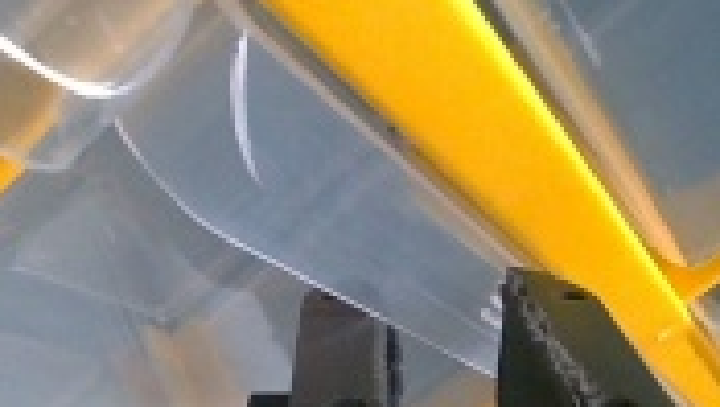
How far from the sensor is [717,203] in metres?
0.144

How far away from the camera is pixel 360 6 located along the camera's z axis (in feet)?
0.220

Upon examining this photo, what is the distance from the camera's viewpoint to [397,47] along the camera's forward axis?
72 millimetres

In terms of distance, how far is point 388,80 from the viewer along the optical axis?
0.073 metres

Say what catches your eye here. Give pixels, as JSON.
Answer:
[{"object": "drawer", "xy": [318, 211]}]

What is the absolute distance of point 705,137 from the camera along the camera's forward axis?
13.3 centimetres

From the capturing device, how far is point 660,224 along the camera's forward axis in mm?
141

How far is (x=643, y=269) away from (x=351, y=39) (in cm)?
7.4

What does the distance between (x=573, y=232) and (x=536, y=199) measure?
0.42 inches

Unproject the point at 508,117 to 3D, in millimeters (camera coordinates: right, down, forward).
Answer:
(14, -8, 84)

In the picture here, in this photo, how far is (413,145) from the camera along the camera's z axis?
70 millimetres

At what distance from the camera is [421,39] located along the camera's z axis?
72 mm

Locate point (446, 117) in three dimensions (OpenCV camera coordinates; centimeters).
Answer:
(0.7, -0.7, 7.7)
